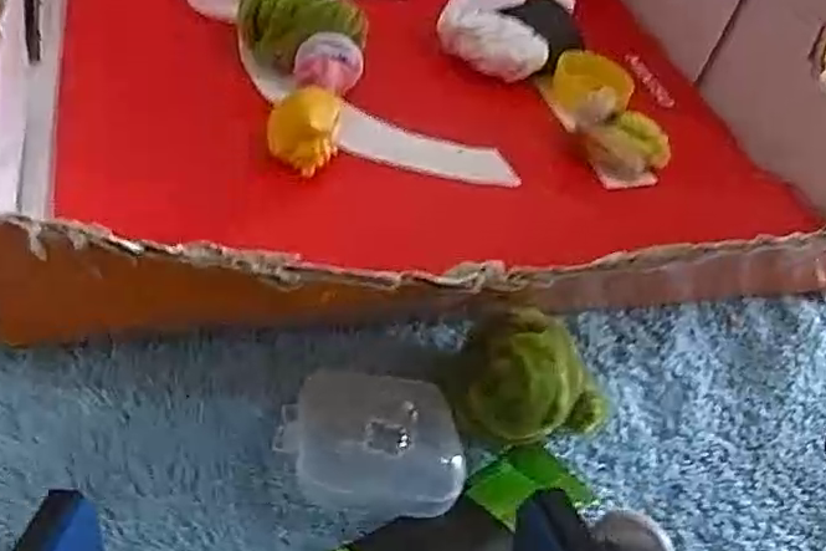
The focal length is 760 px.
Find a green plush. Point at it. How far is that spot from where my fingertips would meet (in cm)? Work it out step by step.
Where the fingertips would meet: at (308, 505), depth ≈ 13.1 cm
Green plush: at (518, 376), depth ≈ 15.6 cm
Ahead = object depth − fingertip depth = 15.6 − 13.1 = 2.5 cm
Right of the fingertips ≈ 4.4 cm
Down from the fingertips ≈ -2.0 cm
Straight-line distance = √(ahead² + right² + down²) = √(2.5² + 4.4² + (-2.0)²) = 5.4 cm
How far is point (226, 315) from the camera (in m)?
0.158
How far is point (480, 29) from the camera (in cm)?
25.5
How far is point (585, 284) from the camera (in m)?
0.165
